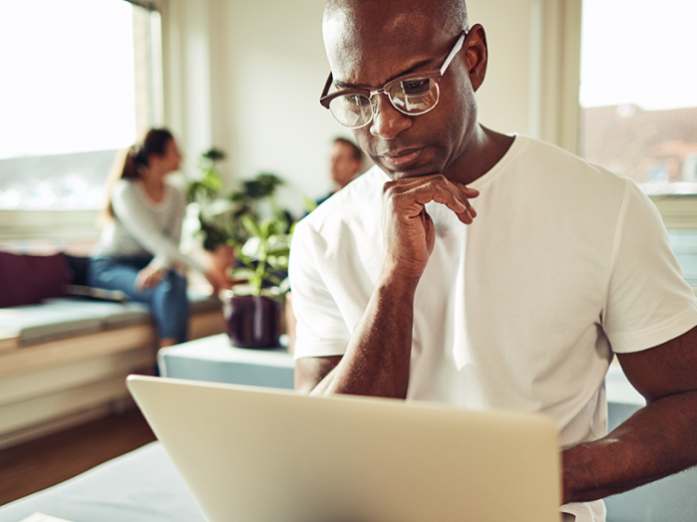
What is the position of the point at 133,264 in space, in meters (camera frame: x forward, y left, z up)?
(3.57, 1.25, -0.02)

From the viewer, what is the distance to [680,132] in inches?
146

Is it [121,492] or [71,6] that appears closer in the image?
[121,492]

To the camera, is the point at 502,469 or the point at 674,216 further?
the point at 674,216

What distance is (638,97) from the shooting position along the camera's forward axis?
3779 millimetres

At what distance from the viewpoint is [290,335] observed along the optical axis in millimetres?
1830

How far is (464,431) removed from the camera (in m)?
0.45

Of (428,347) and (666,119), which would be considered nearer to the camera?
(428,347)

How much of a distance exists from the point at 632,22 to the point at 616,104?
18.9 inches

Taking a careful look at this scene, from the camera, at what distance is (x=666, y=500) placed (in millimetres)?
1162

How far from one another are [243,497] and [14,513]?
0.57 metres

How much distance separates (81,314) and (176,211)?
0.94m

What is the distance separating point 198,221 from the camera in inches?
168

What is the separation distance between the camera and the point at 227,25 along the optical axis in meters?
4.78

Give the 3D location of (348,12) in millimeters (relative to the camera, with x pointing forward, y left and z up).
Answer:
(866, 1, 347)

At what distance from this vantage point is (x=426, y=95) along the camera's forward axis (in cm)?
86

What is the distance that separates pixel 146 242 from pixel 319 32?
208 cm

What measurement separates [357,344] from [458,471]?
0.43 metres

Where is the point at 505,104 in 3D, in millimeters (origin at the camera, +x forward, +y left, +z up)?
(3870, -960, 968)

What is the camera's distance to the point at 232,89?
4817mm

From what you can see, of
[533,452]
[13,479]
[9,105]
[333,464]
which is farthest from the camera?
[9,105]

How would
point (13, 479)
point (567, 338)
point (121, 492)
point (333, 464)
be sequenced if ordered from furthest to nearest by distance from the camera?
point (13, 479) > point (121, 492) > point (567, 338) > point (333, 464)

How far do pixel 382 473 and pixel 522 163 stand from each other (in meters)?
0.60
